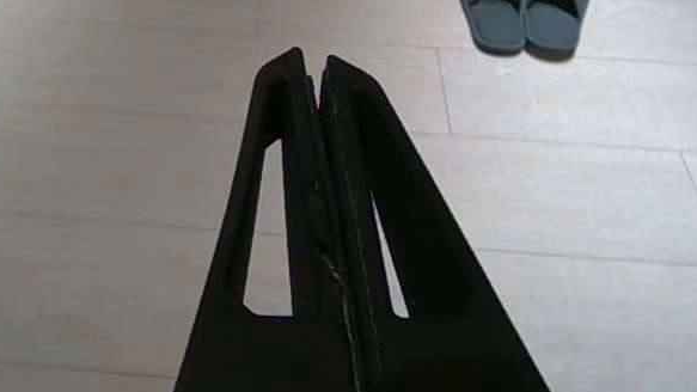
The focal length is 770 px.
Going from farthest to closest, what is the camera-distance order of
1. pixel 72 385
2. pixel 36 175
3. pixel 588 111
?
pixel 588 111 → pixel 36 175 → pixel 72 385

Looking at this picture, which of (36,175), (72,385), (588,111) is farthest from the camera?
(588,111)

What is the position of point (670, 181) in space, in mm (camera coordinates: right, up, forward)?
(418, 24, 1075)

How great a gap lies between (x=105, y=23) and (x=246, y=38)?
0.227 meters

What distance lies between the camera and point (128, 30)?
1.167 meters

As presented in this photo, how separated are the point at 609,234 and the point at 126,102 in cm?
65.8

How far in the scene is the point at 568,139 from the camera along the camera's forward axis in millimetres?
1112

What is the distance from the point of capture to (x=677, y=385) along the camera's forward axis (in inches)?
34.34

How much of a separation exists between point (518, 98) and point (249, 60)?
1.302ft

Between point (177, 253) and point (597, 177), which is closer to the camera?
point (177, 253)

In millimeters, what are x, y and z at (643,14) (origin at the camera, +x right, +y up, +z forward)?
(488, 305, 1324)

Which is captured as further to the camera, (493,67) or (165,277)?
(493,67)

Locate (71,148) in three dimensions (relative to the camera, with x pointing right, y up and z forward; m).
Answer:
(-0.368, 0.062, 0.990)

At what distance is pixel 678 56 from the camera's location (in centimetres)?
125.8

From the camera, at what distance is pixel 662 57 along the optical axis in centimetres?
125.5

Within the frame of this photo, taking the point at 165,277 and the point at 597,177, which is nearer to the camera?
the point at 165,277

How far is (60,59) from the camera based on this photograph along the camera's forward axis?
1.103 metres

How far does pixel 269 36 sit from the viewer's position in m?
1.191

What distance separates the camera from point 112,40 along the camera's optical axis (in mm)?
1145

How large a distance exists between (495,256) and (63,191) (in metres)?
0.534

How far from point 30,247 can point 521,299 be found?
56.9 cm

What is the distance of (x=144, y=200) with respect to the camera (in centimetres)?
95.0

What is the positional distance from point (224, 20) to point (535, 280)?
61.6 cm
